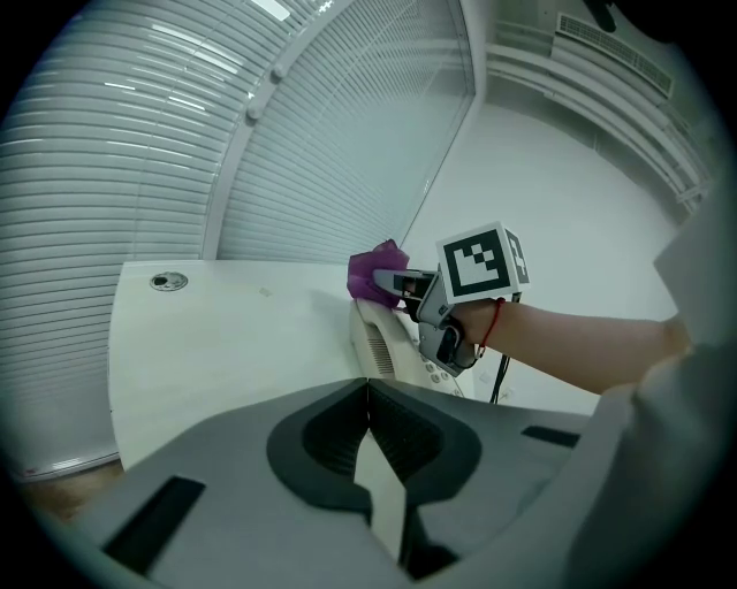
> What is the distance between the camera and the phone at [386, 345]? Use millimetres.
236 mm
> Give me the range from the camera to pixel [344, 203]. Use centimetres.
60.7 cm
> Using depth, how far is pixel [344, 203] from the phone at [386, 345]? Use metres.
0.571 m
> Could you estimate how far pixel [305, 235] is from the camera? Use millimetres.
552 mm
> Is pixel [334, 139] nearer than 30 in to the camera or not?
yes
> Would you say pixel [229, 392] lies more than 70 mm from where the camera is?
yes
